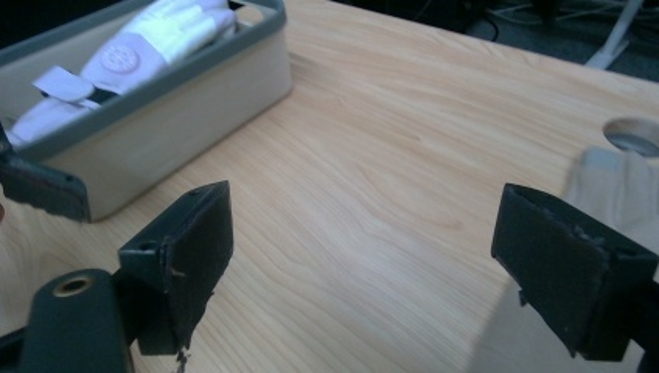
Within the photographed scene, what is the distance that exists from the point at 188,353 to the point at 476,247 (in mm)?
195

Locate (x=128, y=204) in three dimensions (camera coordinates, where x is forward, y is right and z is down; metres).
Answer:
(0.290, -0.173, 0.016)

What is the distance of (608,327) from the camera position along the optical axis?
0.063 meters

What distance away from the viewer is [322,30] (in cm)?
46.5

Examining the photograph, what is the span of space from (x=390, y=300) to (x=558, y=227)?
15.4cm

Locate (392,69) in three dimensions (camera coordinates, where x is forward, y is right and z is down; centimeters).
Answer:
(38.1, 7.2, -13.2)

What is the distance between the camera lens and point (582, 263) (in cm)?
6.5

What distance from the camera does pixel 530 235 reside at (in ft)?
0.257

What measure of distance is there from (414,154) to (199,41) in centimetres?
22.4

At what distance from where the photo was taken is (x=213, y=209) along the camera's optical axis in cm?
8.1

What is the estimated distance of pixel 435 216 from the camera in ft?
0.808

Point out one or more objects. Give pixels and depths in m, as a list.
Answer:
- white glove [146,38]: 0.312 m

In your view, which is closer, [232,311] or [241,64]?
[232,311]

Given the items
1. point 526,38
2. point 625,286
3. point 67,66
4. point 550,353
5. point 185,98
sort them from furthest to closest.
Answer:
point 526,38 > point 67,66 > point 185,98 > point 550,353 > point 625,286

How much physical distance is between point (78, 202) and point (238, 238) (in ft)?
0.365

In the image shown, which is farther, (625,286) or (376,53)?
(376,53)

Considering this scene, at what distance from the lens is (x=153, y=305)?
0.209 feet

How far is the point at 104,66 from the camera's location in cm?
29.5
